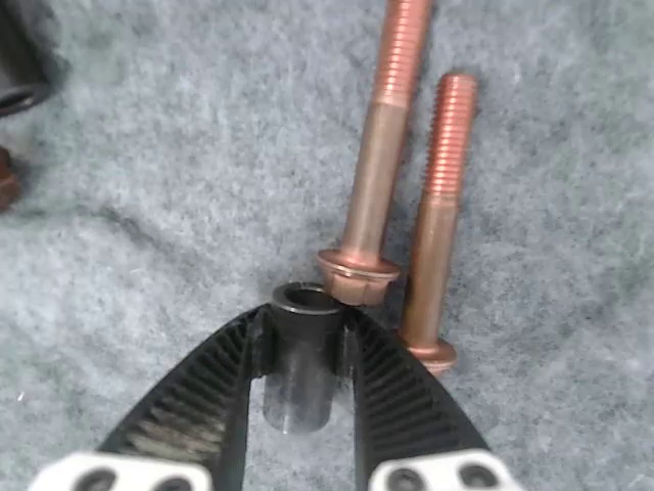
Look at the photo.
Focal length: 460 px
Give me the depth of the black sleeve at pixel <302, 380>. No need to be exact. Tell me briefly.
119mm or so.
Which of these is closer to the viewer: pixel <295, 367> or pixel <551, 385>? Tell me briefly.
Should be pixel <295, 367>.
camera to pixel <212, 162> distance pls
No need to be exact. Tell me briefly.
Roughly 124mm.
